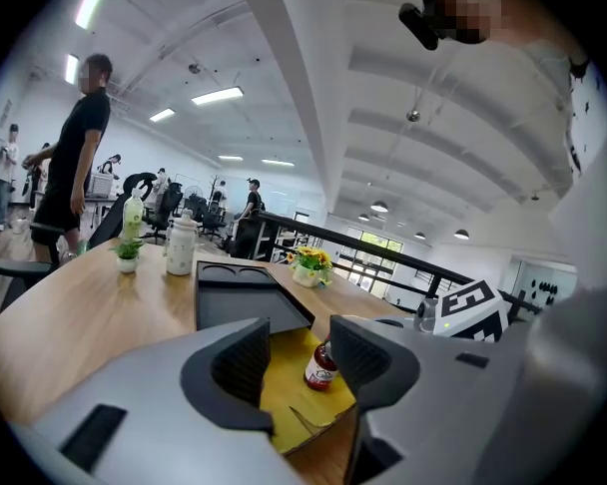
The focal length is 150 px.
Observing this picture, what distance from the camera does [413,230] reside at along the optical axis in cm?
515.2

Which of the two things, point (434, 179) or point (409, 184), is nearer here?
point (434, 179)

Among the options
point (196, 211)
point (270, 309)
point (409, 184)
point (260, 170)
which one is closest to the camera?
point (270, 309)

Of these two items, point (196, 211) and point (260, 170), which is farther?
point (260, 170)

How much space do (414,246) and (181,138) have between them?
955.3 centimetres

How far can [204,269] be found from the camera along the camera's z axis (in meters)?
0.31

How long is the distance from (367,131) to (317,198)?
2883 millimetres

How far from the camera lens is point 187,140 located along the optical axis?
3786 mm

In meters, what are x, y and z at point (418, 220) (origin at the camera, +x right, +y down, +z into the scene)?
(4.450, -0.885, 4.993)

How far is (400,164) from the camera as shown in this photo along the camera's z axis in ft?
11.46

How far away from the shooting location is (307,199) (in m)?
5.43

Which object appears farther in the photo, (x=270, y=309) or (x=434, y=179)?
(x=434, y=179)

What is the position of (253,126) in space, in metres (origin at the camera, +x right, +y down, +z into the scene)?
(-1.375, -3.226, 3.454)

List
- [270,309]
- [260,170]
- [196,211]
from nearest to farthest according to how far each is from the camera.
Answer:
[270,309]
[196,211]
[260,170]

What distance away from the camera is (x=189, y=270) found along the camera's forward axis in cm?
38.4

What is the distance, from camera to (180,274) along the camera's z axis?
0.36 m

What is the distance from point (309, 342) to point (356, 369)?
0.736ft

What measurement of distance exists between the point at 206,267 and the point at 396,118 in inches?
148.55

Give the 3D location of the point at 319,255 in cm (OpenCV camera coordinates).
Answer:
(6.8, 5.6, 61.7)

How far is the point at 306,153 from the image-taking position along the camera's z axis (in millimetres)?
4369

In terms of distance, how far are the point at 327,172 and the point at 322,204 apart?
2645 millimetres

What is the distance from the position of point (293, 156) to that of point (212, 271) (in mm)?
5350

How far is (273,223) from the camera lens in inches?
47.62
